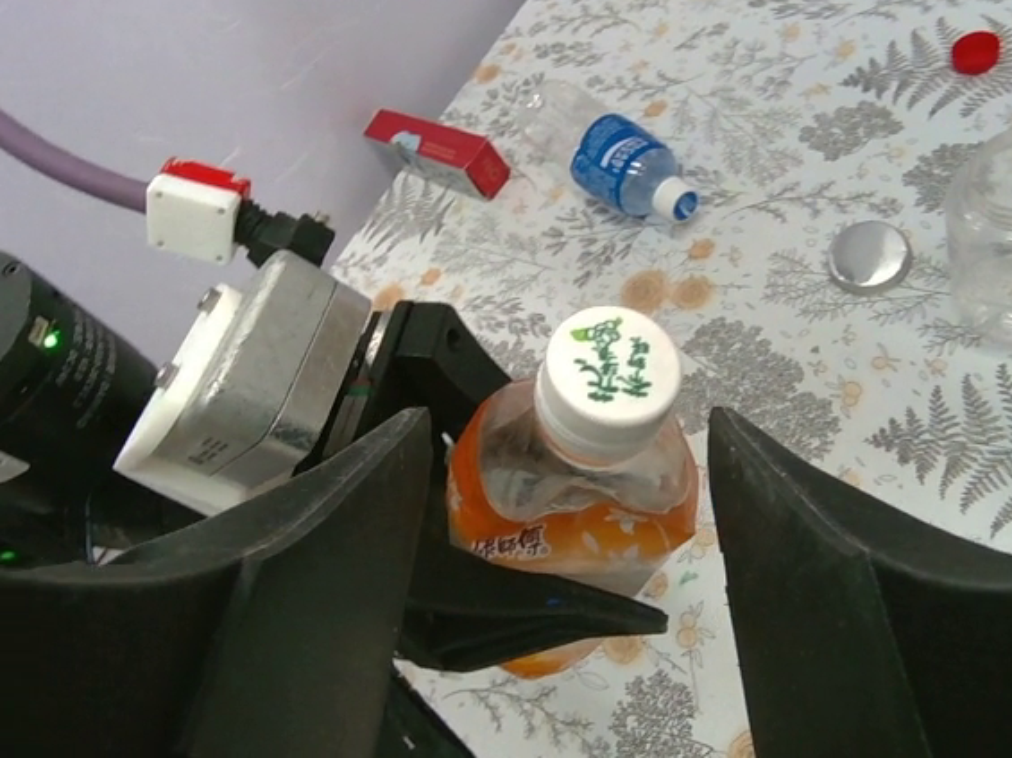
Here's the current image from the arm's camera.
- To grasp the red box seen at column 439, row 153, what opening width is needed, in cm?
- Roughly 6.0 centimeters.
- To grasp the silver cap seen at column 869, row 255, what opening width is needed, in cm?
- Roughly 5.3 centimeters.
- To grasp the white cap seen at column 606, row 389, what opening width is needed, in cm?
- Roughly 2.7 centimeters.
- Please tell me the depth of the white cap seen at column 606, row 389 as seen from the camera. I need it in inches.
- It's about 5.6 inches away.
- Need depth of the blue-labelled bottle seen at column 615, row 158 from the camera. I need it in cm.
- Maybe 55.4 centimeters.
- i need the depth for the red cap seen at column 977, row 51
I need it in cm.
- It's about 50.3 centimeters away.
